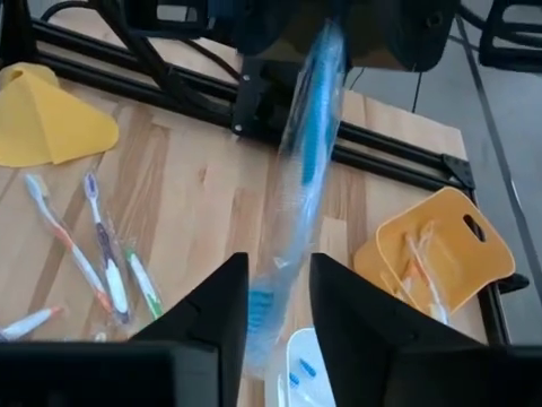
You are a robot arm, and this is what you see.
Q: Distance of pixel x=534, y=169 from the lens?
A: 250.6 cm
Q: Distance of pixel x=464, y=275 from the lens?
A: 56.9 cm
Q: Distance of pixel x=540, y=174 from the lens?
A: 249.3 cm
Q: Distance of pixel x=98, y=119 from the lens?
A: 44.7 cm
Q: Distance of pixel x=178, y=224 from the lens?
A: 45.4 cm
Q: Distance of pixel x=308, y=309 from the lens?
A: 46.7 cm
